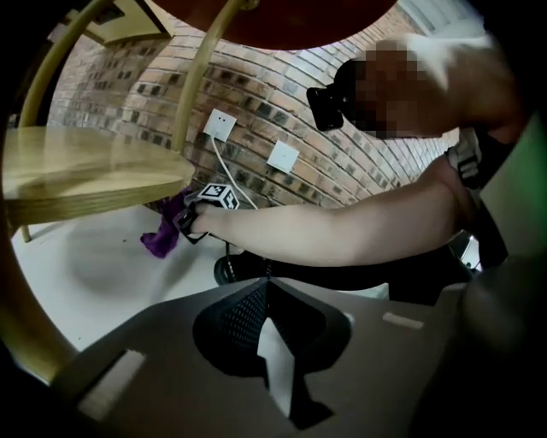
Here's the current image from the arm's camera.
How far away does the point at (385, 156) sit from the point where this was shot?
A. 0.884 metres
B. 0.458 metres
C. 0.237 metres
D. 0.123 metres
B.
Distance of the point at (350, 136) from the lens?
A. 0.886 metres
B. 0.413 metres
B.
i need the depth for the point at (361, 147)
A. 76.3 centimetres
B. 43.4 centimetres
B.
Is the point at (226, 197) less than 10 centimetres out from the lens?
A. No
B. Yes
A.
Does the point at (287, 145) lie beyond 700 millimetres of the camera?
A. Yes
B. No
B.
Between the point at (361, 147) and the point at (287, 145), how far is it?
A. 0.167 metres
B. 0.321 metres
B.
